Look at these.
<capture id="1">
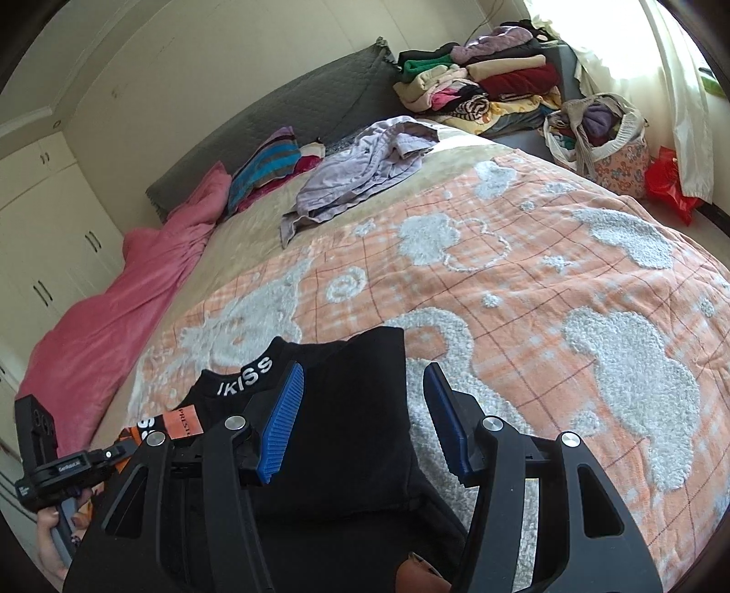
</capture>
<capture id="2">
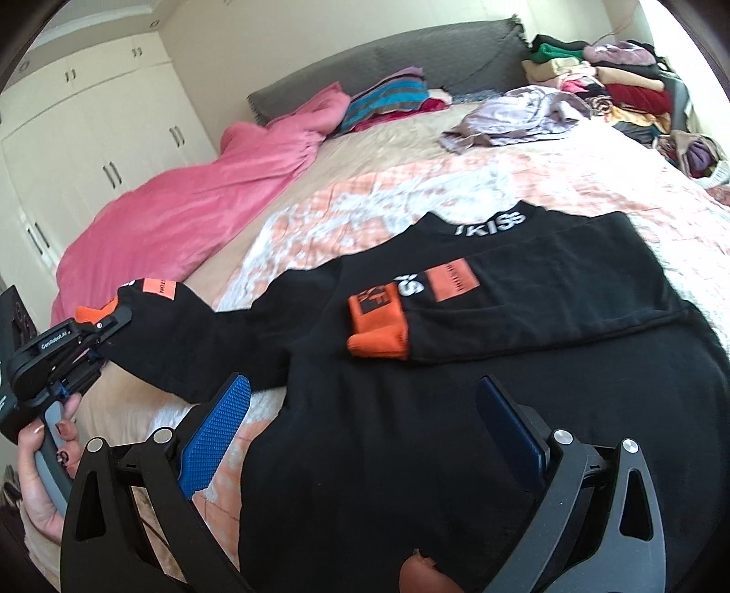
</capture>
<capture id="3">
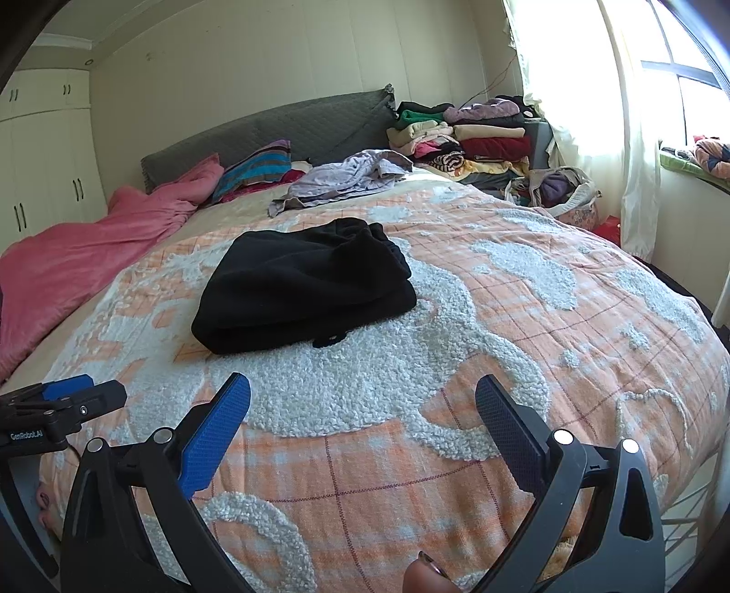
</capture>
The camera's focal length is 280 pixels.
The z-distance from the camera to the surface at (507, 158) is 1.428 m.
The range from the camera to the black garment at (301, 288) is 0.220 m.
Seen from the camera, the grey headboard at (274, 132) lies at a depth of 1.755 m.
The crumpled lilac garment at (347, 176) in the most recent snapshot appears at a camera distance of 0.858 m.
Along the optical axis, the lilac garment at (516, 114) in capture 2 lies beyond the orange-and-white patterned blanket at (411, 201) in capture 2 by 0.118 m.
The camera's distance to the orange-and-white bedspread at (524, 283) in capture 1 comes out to 0.245 m.
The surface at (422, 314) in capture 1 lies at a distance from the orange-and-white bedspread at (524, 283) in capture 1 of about 0.110 m.
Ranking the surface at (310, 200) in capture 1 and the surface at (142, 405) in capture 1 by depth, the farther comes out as the surface at (310, 200) in capture 1.
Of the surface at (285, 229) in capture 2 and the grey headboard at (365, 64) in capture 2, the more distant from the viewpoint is the grey headboard at (365, 64) in capture 2.
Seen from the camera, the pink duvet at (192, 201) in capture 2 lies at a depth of 0.621 m.
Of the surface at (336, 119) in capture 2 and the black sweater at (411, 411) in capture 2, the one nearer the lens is the black sweater at (411, 411) in capture 2.
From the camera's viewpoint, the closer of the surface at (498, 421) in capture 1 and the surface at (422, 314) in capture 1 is the surface at (498, 421) in capture 1.
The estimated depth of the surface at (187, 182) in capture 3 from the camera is 1.395 m.
